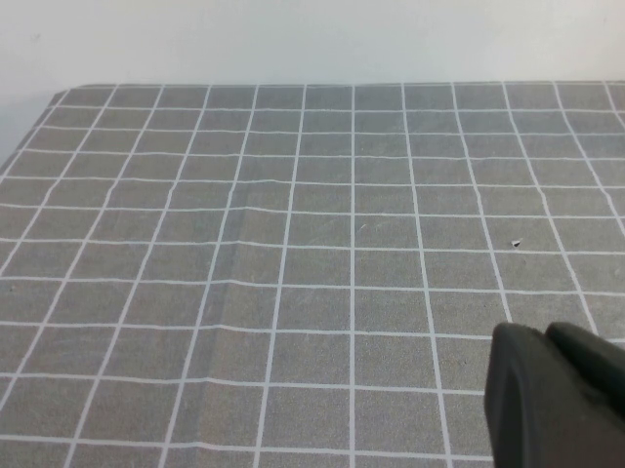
Find the difference in distance from the camera, pixel (393,282) versus pixel (209,450). by 9.3 centimeters
What's the depth of pixel (337,184) in this frame? I'd say 49.2 centimeters.
What's the z-distance of pixel (386,454) from the camera? I'd estimate 31.6 centimeters.
If you measured straight from pixel (571,311) to pixel (337,184) with a ruler, what would you get? Just about 20.3 centimeters.
Measured from the camera, is pixel (571,311) farther than pixel (229,221)? Reply YES or NO. NO
Checking: how far is pixel (350,223) from pixel (229,221)? Just about 9.4 centimeters.
Quick one: depth of pixel (350,223)? 45.6 centimeters.
